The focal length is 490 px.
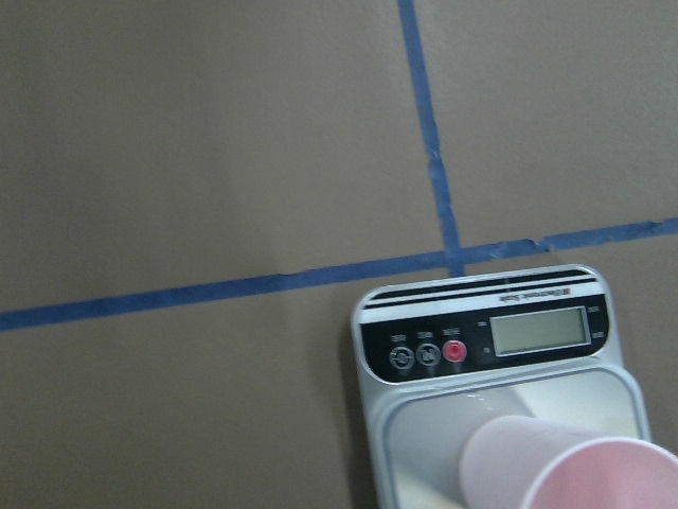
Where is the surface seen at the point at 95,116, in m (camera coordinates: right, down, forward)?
(-0.138, -0.080, 0.279)

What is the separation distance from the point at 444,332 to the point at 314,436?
0.09 meters

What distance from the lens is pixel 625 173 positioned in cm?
30.8

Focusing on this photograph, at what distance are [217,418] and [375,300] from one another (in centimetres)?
11.0

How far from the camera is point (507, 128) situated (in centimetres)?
30.2

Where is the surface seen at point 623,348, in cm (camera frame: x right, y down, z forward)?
(17.3, 5.5, 30.0)

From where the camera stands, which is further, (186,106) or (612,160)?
(612,160)

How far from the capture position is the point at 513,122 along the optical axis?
0.30 meters

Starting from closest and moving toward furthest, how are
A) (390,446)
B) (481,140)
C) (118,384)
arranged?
1. (390,446)
2. (118,384)
3. (481,140)

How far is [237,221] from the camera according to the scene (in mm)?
283

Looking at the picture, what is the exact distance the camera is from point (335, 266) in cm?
28.5

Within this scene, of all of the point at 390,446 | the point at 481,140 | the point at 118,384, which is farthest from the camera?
the point at 481,140

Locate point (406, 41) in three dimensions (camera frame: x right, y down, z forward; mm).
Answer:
(41, -131, 299)

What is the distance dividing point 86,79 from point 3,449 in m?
0.21

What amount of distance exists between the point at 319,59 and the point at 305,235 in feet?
0.35

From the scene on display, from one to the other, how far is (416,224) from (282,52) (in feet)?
0.42

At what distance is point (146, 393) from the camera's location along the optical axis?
0.892ft

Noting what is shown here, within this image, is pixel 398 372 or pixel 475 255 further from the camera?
pixel 475 255

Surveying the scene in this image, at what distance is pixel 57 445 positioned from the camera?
266 millimetres

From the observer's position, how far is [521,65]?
306 mm

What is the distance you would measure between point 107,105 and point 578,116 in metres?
0.28

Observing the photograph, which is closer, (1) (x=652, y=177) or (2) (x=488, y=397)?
(2) (x=488, y=397)

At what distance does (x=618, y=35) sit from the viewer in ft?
1.03
